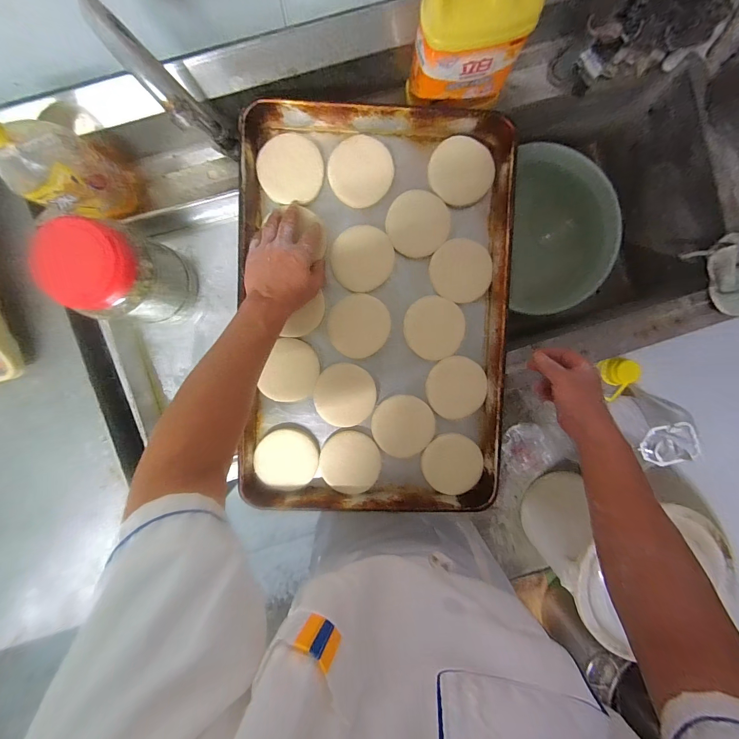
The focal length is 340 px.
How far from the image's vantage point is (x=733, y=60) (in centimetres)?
57.5

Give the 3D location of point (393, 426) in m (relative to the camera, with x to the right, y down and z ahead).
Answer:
(0.040, 0.094, 0.564)

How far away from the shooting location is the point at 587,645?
1.39m

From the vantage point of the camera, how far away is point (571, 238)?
79.9 centimetres

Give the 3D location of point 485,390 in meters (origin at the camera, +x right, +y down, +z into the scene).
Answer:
(0.194, 0.035, 0.565)

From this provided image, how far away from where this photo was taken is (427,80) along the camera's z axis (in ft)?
1.63

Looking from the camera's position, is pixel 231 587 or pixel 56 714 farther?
pixel 231 587

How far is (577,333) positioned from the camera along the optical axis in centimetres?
63.9

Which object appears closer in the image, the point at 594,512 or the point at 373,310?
the point at 594,512

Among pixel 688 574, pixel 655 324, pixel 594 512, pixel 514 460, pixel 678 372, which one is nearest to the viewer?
pixel 688 574

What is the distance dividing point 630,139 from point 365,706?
1099 millimetres

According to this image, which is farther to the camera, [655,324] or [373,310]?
[655,324]

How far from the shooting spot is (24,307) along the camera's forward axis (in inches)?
20.93

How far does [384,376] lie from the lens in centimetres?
56.5

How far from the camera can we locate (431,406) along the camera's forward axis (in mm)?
564

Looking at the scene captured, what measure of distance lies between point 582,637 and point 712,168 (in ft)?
5.68

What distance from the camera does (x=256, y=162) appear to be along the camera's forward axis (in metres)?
0.52

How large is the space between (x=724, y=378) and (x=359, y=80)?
1.22 meters

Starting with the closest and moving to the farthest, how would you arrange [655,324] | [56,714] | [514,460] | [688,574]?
[56,714] < [688,574] < [655,324] < [514,460]

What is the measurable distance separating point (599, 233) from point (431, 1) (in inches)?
22.38

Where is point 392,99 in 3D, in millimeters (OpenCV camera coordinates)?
(40, -473, 594)

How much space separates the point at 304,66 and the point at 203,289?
1.221ft

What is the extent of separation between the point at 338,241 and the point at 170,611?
1.562 feet
